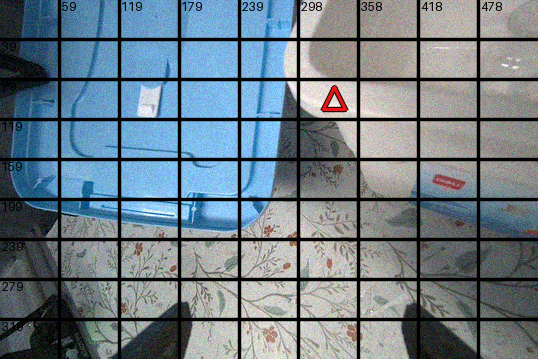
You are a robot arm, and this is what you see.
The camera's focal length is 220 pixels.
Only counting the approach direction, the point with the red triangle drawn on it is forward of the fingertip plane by 31 mm.
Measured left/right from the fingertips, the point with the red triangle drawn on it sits 16 mm right.
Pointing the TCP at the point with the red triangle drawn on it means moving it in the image up.
